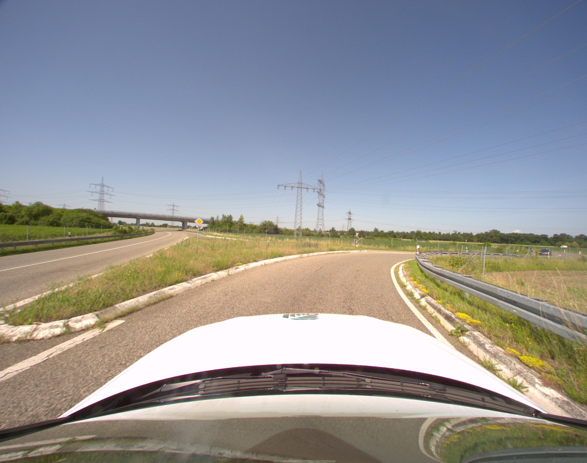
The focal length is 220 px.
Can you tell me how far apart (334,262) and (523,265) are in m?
23.1

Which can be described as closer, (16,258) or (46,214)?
(16,258)

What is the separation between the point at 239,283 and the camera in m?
6.19

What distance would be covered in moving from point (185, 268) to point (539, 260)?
34667mm

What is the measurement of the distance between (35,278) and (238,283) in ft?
22.6

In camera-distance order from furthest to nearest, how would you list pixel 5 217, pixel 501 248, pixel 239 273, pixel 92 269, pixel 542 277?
pixel 5 217 > pixel 501 248 > pixel 542 277 > pixel 92 269 > pixel 239 273

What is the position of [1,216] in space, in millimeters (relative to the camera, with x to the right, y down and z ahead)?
(-98487, -4650, 73083)

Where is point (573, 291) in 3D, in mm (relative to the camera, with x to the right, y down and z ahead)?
(15471, 3385, 12300)

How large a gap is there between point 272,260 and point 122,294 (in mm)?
6782

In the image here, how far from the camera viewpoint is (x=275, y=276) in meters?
7.32

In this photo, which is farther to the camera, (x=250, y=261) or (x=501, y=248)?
(x=501, y=248)

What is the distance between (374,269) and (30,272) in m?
13.8

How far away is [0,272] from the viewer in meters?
8.25

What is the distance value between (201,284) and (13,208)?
12347cm

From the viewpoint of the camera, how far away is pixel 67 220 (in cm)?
7939

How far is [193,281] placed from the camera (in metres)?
5.86

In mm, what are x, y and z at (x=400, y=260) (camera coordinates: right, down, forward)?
(7352, 2169, 15713)

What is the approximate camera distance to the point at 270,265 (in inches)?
378

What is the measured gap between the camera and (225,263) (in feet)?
25.3

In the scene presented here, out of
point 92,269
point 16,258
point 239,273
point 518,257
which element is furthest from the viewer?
point 518,257

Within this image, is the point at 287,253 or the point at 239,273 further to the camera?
the point at 287,253

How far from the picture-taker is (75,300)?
3814 mm

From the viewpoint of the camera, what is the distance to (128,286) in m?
4.72
